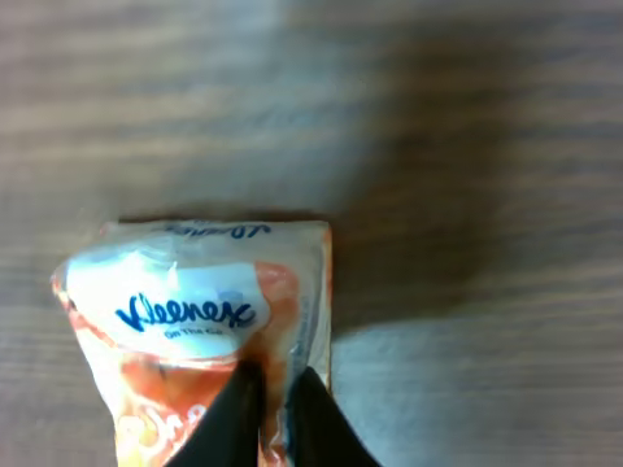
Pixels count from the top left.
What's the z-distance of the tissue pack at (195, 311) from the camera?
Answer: 7.9 cm.
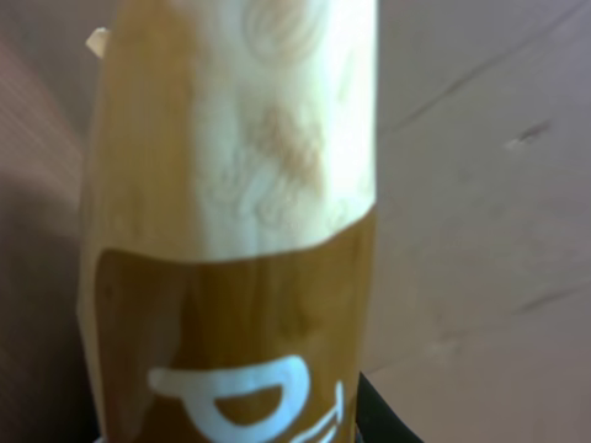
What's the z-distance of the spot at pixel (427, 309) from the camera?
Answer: 27.6 cm.
